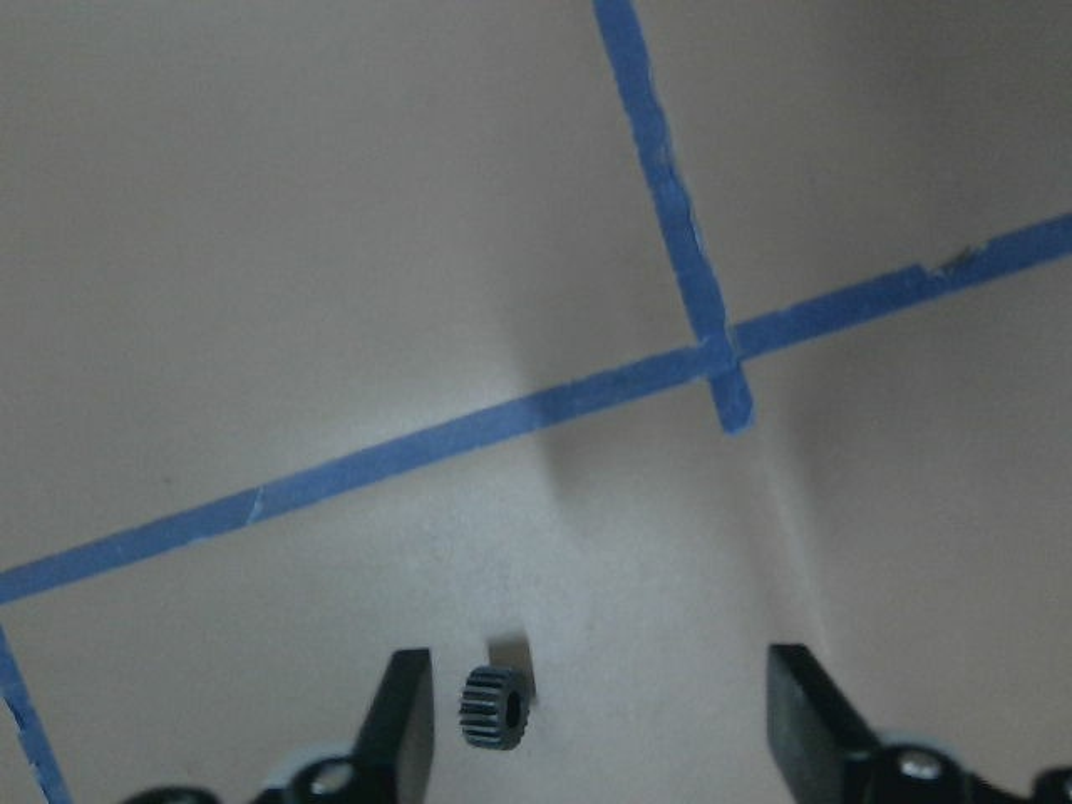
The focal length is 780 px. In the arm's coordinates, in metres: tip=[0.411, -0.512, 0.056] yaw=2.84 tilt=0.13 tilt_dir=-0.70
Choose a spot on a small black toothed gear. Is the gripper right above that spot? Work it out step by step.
Small black toothed gear: at (496, 694)
Going straight down, the gripper lands at: (608, 592)
Error right in the image ≈ -0.030 m
Error up in the image ≈ -0.024 m
Image right, in the arm's axes = (cos(yaw), sin(yaw)) = (cos(2.84), sin(2.84)) = (-0.955, 0.297)
Image up, in the arm's axes = (-sin(yaw), cos(yaw)) = (-0.297, -0.955)
Move = error right * image right + error up * image up = -0.030 * (-0.955, 0.297) + (-0.024) * (-0.297, -0.955) = (0.036, 0.014) m
Goal = tip + move = (0.411, -0.512) + (0.036, 0.014) = (0.447, -0.498) m
Distance to move = sqrt(0.036^2 + 0.014^2) = 0.039 m
Lined up (within 0.02 m)? 0.039 >= 0.02, so no
